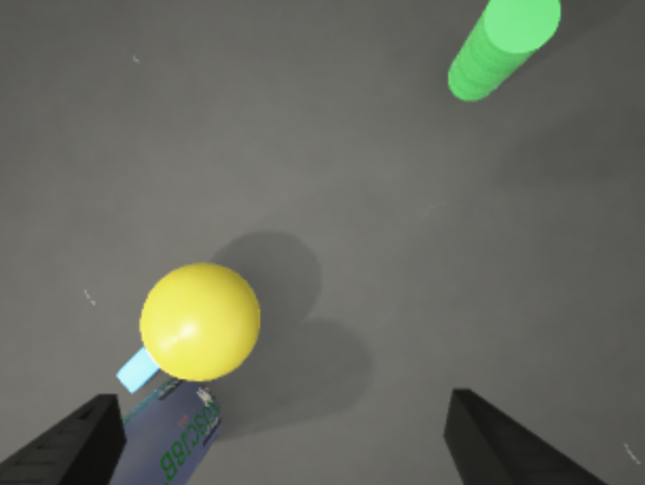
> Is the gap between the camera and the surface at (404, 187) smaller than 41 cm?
yes
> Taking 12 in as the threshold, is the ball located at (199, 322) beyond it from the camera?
no
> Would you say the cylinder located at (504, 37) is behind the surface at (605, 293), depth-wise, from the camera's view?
no
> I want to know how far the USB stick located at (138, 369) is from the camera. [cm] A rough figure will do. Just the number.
25
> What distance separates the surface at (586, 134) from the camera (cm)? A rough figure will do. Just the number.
22
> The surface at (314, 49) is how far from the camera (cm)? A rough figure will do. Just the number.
23
